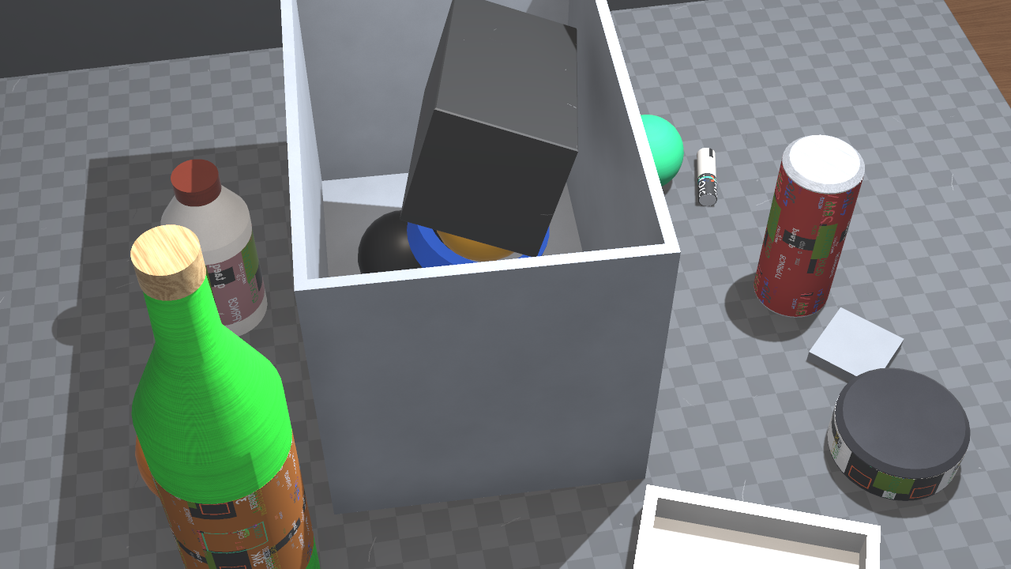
What depth would a depth sensor at the camera report for the tile located at [854, 346] in m?

About 0.927 m.

Depth estimate for the point at [546, 566], please. Answer in m.

About 0.828 m.

How far away from the viewer does the box located at [495, 127] sit in m?

About 0.738 m.

Compute the depth of the point at [753, 515] in camera coordinates. Answer in m.

About 0.824 m.

What distance is the point at [467, 57] from the camera at in m?

About 0.794 m.

If I drew a straight line from the tile located at [854, 346] to the point at [301, 438], how long would it be in m?

About 0.381 m.

